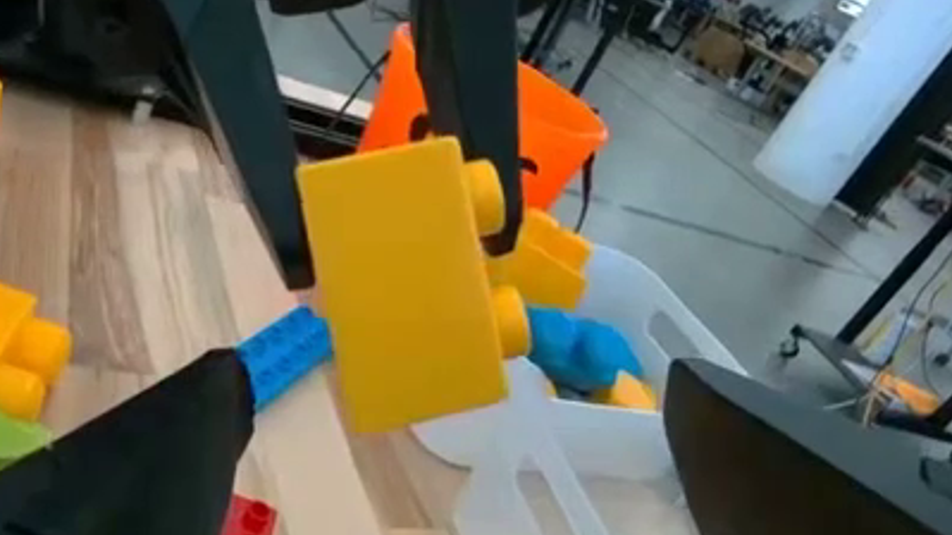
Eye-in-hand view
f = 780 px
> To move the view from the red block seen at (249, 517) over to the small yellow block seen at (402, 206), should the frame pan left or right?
Right
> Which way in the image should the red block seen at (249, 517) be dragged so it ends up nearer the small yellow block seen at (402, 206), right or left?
Right
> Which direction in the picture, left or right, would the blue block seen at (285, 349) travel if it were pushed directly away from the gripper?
Left
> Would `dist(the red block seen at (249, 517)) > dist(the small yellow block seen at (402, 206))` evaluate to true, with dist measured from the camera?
Yes
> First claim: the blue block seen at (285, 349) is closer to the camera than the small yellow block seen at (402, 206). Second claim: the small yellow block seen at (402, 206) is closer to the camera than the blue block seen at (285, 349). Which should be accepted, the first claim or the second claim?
The second claim
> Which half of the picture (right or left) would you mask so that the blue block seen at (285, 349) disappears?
Left
